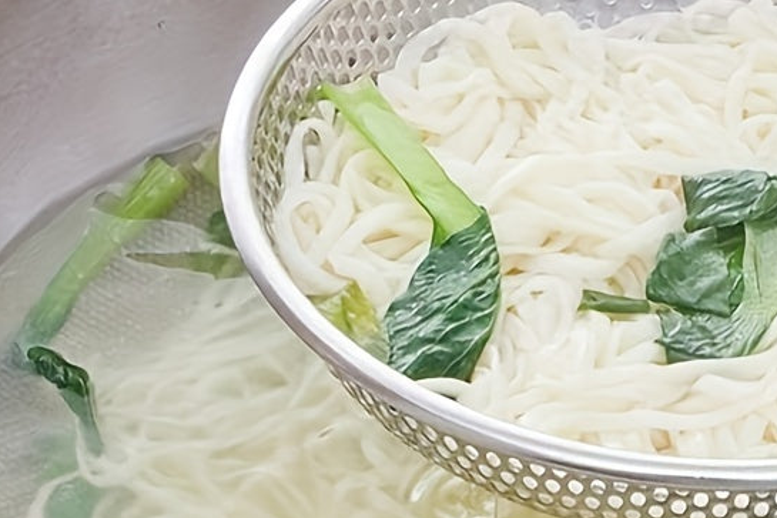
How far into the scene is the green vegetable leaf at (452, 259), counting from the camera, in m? About 0.673 m.
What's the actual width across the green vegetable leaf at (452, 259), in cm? About 3.0 cm.
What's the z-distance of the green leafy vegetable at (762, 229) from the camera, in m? About 0.689 m.
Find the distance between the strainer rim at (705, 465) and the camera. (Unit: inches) About 23.7 in.
